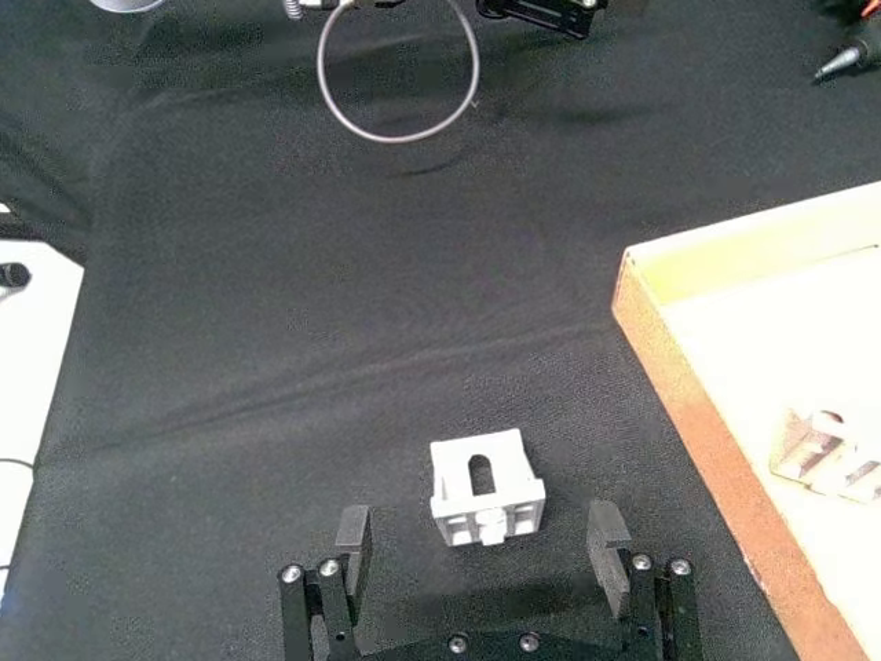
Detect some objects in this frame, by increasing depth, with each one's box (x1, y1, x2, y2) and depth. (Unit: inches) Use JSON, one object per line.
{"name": "white plastic bracket", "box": [431, 428, 545, 547], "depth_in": 6.7}
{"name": "white plastic bracket", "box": [771, 401, 881, 504], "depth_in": 6.8}
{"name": "wooden tray", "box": [613, 185, 881, 661], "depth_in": 9.3}

